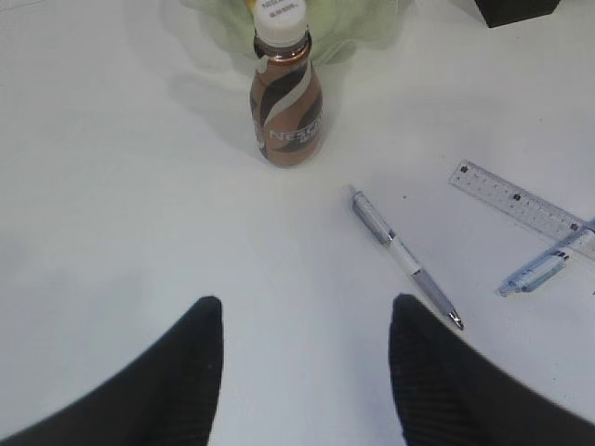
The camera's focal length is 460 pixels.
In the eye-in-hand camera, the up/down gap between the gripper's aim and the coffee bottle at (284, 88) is 37 mm up.
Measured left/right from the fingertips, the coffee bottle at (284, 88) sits 13 mm to the left.
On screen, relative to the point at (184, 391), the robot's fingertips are higher.
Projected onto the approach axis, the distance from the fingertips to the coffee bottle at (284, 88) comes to 221 mm.
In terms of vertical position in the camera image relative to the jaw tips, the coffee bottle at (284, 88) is further up.
